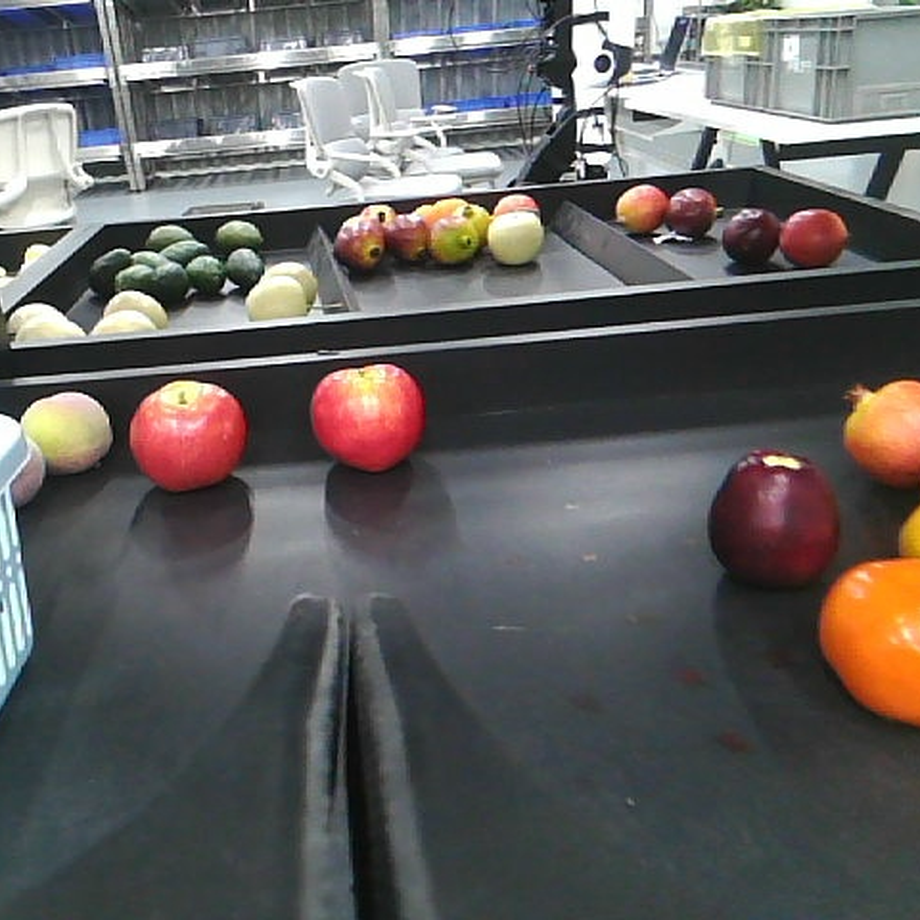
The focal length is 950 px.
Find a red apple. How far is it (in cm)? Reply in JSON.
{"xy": [368, 411], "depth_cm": 79.1}
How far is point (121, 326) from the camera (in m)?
1.070
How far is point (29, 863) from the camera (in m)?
0.453
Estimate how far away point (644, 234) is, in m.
1.570
